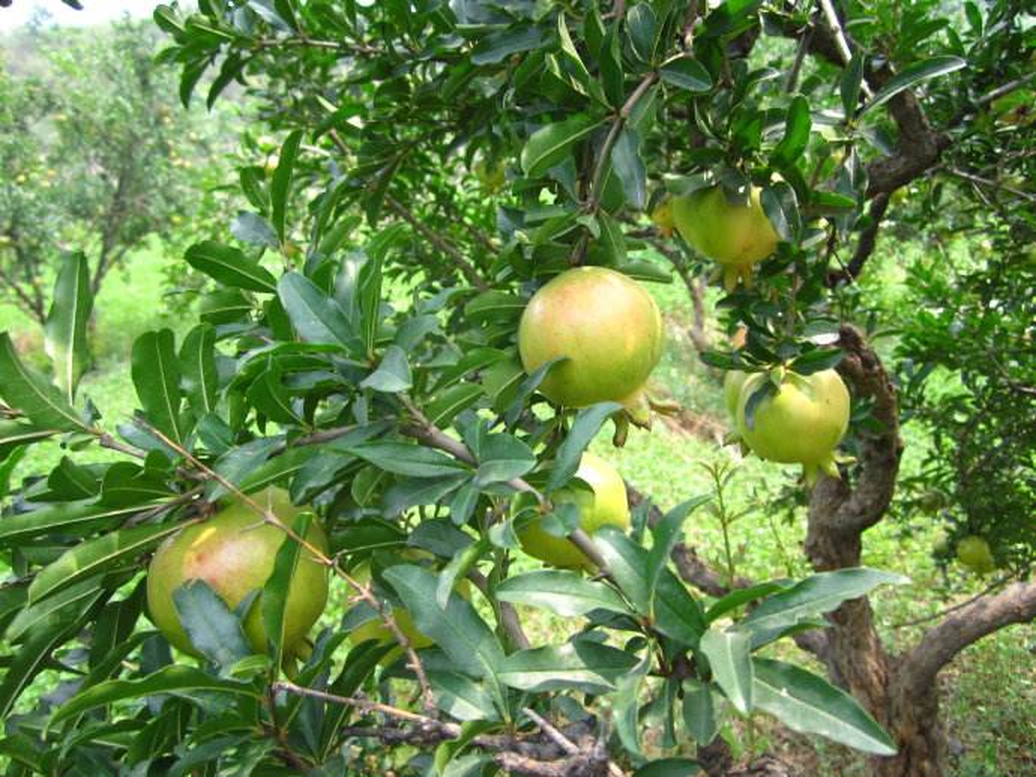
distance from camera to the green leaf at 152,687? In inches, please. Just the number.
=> 21.7
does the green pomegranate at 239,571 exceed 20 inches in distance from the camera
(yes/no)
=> yes
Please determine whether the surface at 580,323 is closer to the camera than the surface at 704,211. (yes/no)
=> yes
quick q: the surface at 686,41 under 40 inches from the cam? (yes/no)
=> yes
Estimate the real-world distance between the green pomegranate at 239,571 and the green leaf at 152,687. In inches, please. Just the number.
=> 3.4
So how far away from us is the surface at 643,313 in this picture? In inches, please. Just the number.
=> 26.8
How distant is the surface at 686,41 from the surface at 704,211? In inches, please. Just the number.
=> 4.6
